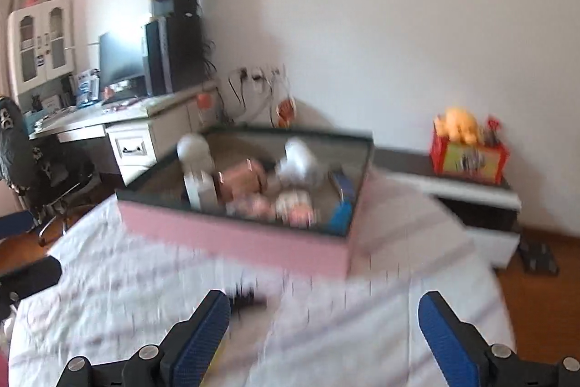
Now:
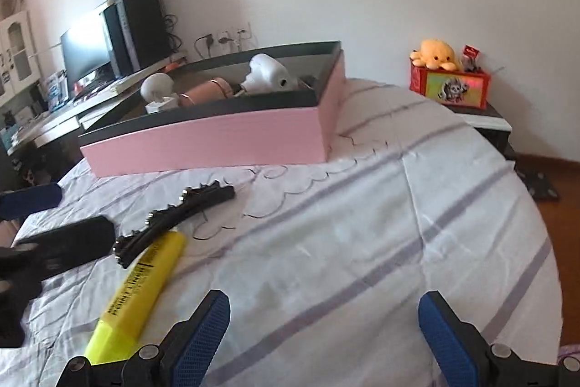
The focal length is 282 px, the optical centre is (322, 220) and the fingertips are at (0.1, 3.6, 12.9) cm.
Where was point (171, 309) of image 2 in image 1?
out of view
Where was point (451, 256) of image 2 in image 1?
out of view
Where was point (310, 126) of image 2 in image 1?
[336, 252]
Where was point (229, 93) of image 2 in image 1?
[264, 182]
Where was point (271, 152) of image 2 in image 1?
[299, 263]
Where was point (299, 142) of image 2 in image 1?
[324, 262]
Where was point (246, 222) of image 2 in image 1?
[275, 335]
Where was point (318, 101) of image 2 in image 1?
[346, 232]
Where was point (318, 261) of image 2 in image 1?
[330, 379]
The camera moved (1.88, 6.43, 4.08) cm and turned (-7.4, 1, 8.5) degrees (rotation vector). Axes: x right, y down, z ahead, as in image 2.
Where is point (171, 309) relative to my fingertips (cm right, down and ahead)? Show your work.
Match in image 1: out of view, so can't triangulate
Depth by eye ≈ 12.8 cm
Right of the camera ≈ -8.0 cm
Down from the camera ≈ 4.7 cm
Offset = (right, down, depth) - fingertips = (-8.0, 4.7, 12.8) - (0.1, 3.6, 12.9) = (-8.1, 1.1, -0.1) cm
Between the fingers? no
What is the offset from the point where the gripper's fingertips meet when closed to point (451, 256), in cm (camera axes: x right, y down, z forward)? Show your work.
Match in image 1: out of view, so can't triangulate
Depth by eye ≈ 13.3 cm
Right of the camera ≈ 6.7 cm
Down from the camera ≈ 1.8 cm
Offset = (right, down, depth) - fingertips = (6.7, 1.8, 13.3) - (0.1, 3.6, 12.9) = (6.6, -1.8, 0.4) cm
Between the fingers? no
